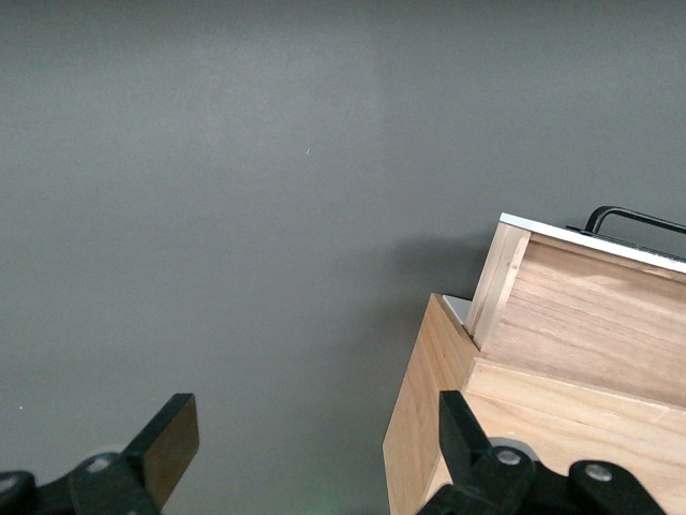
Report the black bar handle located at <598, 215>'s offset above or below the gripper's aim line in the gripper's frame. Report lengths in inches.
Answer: up 3.4in
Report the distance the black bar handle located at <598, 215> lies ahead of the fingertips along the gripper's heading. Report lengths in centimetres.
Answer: around 24.7cm
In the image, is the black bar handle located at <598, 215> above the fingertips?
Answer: yes
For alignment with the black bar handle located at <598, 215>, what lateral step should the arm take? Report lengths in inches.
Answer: right 10.1in
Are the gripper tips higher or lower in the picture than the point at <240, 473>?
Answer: higher
